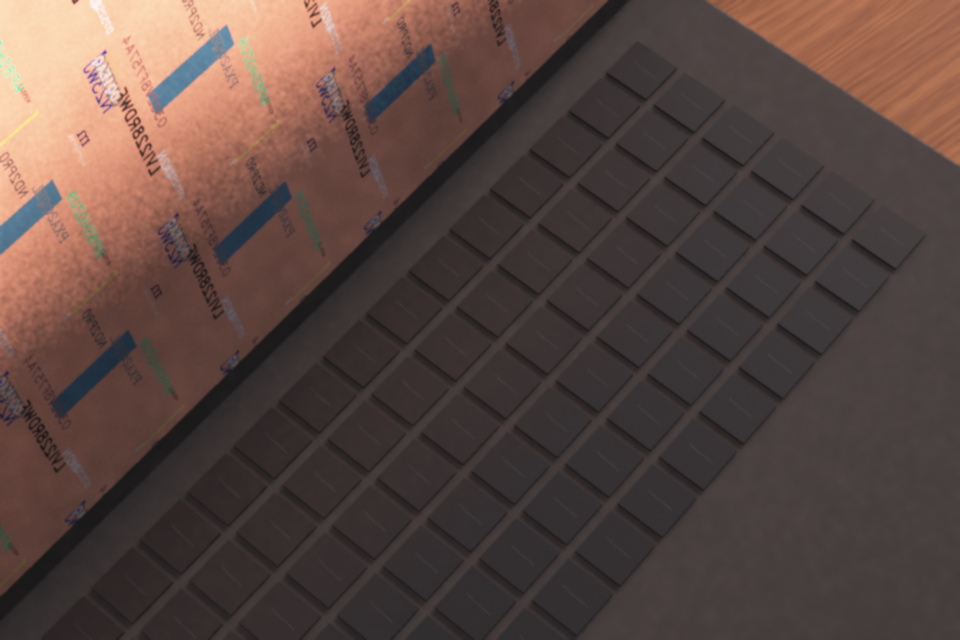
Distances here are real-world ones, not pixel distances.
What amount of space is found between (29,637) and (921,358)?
26.7cm

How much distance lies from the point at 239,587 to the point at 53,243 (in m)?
0.12

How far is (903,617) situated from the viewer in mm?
580

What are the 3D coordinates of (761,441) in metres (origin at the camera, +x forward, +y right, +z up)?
(0.605, 0.081, -0.035)

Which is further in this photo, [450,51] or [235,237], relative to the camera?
[450,51]

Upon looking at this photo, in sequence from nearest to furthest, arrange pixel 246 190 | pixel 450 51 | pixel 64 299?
pixel 64 299
pixel 246 190
pixel 450 51

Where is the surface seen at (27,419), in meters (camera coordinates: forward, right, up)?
(0.548, -0.118, -0.026)

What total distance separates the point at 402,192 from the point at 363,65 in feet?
0.18

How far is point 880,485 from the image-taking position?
0.60m

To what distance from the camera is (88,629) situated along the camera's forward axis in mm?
576

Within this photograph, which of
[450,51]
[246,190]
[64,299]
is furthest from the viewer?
[450,51]

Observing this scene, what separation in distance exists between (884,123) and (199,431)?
233 millimetres

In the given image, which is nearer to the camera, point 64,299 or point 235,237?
point 64,299

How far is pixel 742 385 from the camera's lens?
613 mm

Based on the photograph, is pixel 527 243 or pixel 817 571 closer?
pixel 817 571

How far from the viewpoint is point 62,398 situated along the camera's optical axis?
0.56m

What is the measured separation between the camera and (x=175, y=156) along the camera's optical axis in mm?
545

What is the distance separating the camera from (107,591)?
0.58 meters

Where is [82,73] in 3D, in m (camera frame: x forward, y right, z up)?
(0.505, -0.095, 0.059)

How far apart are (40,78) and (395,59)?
0.13 metres

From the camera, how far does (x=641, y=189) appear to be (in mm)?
646

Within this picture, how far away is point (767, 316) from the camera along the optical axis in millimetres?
624

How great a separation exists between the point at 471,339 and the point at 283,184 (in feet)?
0.25
